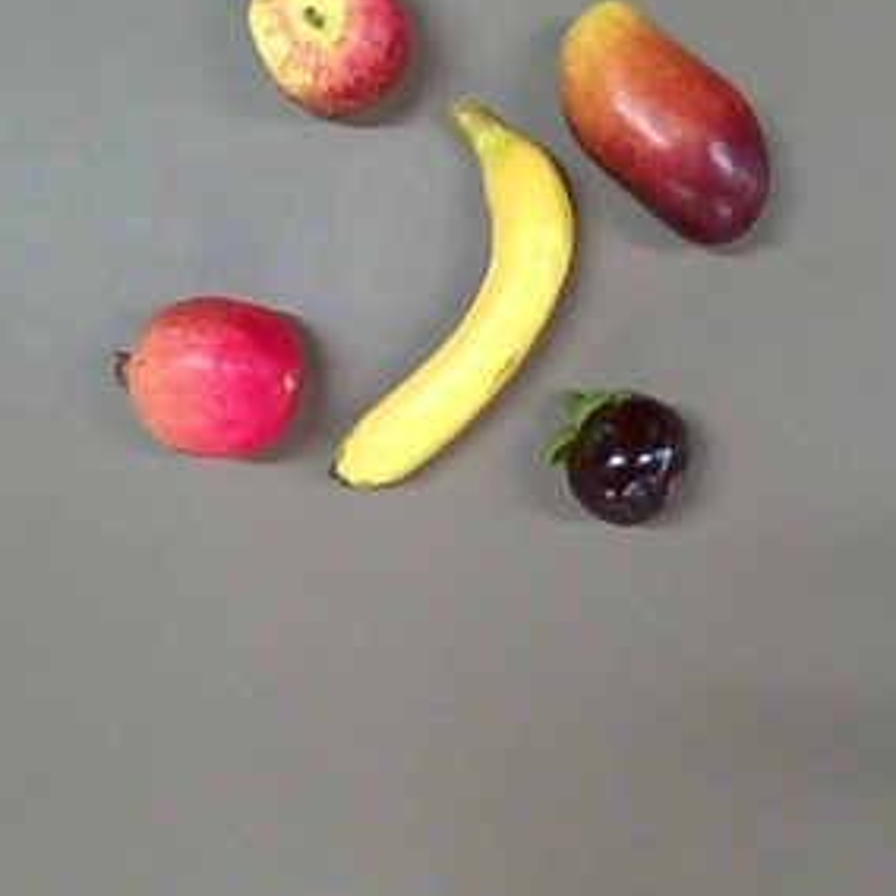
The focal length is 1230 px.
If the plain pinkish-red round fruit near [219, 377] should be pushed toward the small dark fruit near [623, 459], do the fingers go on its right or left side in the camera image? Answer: left
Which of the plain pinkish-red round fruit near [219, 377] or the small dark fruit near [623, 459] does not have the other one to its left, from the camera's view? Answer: the plain pinkish-red round fruit
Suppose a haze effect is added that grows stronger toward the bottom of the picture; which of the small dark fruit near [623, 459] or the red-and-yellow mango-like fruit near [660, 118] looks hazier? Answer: the small dark fruit
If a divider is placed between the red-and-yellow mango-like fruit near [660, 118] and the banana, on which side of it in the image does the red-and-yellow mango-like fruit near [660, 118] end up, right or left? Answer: right
